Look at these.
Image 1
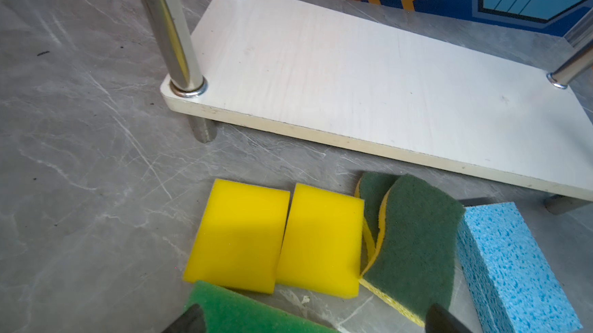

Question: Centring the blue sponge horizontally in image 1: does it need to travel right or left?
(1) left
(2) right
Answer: (1) left

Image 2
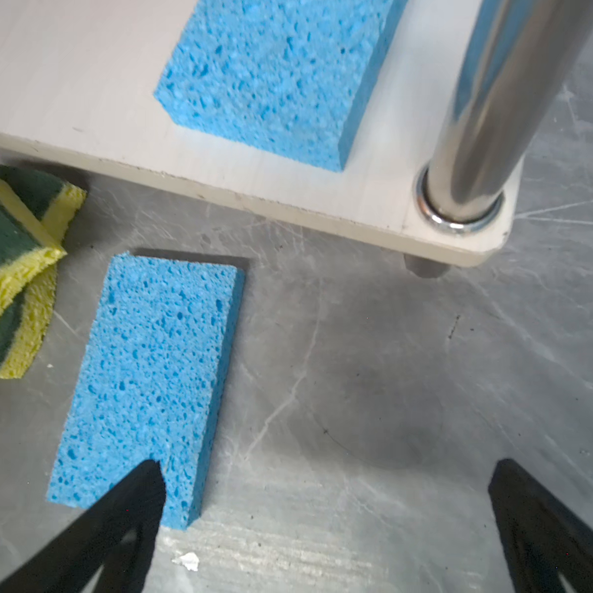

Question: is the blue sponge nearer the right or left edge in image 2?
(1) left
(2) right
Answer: (1) left

